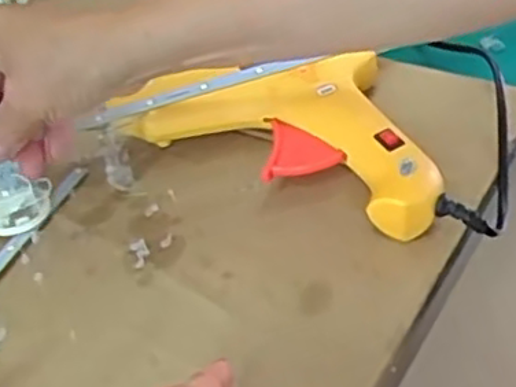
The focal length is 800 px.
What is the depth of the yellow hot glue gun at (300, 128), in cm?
46.2
